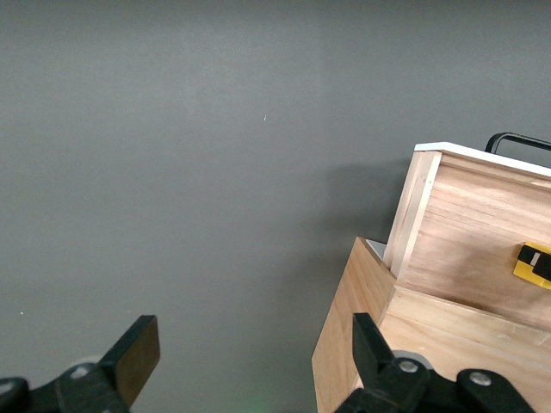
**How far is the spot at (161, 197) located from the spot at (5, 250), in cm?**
31.2

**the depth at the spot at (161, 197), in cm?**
57.5

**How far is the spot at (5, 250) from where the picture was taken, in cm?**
60.3

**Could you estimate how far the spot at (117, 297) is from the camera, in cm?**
61.8

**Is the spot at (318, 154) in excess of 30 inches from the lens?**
No

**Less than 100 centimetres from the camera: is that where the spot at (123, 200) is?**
Yes

